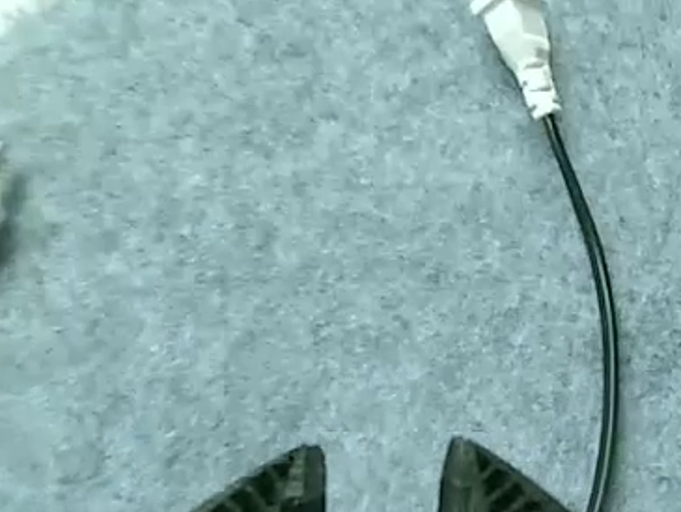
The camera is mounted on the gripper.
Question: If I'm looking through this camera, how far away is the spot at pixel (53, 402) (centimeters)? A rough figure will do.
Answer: 20

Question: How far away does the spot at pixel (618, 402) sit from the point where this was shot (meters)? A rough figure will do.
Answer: 0.23

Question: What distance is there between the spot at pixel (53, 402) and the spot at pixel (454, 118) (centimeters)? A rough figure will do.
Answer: 14

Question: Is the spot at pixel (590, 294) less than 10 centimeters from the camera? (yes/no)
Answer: No.

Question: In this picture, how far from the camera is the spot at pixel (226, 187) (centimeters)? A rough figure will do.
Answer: 23

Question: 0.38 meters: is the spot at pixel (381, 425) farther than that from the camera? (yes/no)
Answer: No.

